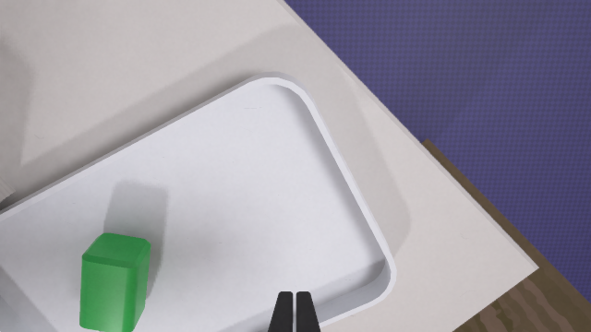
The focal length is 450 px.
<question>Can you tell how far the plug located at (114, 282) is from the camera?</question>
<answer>20.9 centimeters</answer>
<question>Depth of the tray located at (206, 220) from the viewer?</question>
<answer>22.6 centimeters</answer>
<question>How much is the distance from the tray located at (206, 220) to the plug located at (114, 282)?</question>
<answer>5.1 centimeters</answer>
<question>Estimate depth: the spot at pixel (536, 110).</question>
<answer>105.7 centimeters</answer>
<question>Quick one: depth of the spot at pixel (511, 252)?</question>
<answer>23.7 centimeters</answer>
